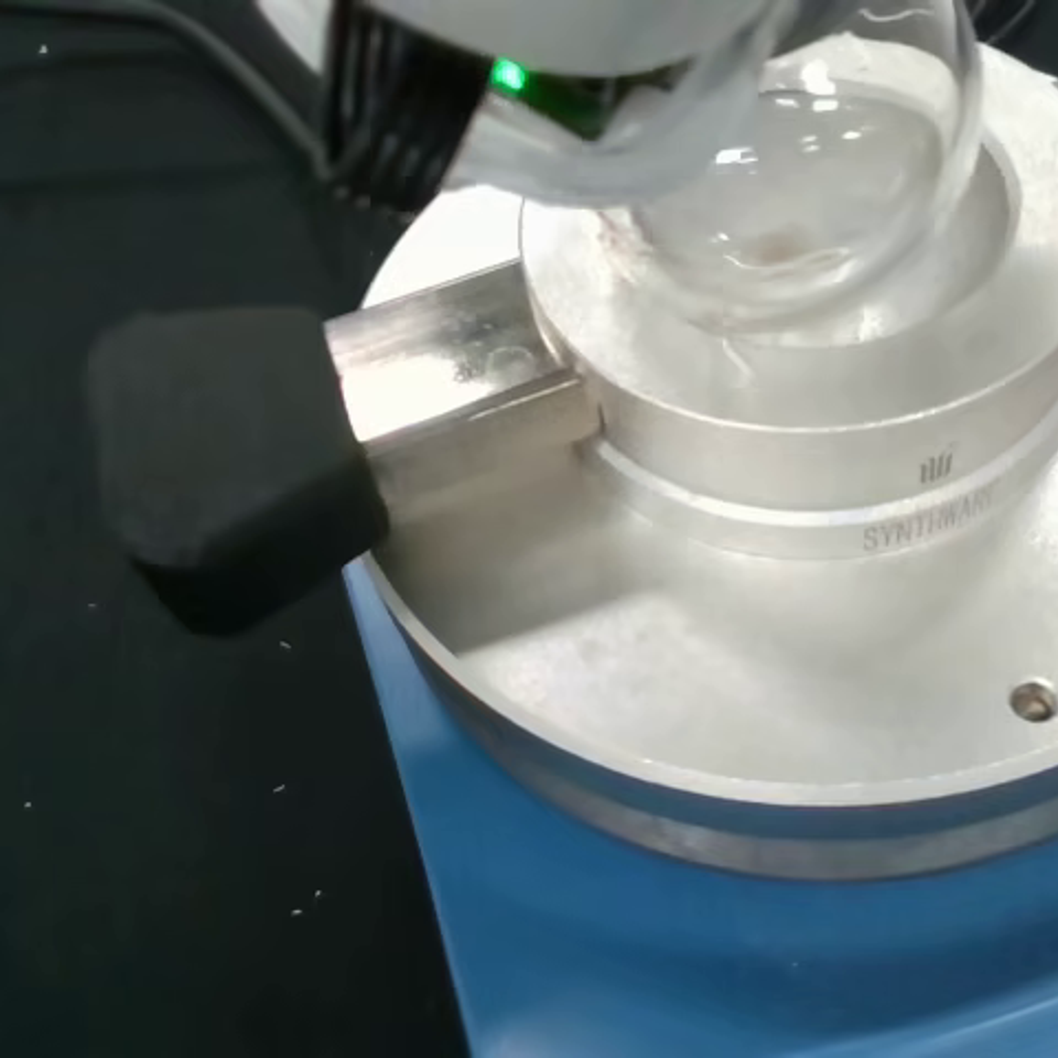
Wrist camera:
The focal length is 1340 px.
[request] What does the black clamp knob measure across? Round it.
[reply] The black clamp knob: about 3 centimeters.
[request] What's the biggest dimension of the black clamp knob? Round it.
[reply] Probably 4 centimeters.
